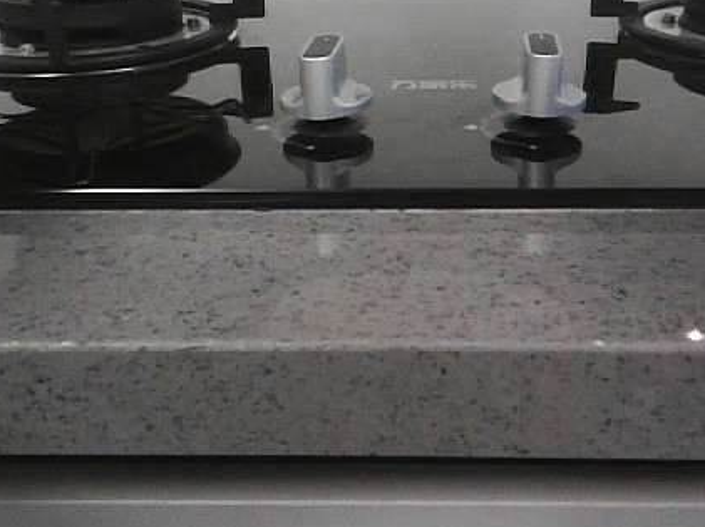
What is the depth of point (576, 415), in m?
0.239
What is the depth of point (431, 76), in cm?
82.0
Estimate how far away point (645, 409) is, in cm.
23.8
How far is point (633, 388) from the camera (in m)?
0.235
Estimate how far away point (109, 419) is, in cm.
24.3
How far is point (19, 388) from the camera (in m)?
0.239
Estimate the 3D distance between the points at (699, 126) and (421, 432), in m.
0.674
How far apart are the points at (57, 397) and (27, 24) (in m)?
0.314
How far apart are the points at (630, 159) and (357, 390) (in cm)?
29.1
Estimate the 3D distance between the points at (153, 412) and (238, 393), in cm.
2.6
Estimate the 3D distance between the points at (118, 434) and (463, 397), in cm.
10.3
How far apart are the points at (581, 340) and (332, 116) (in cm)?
16.2
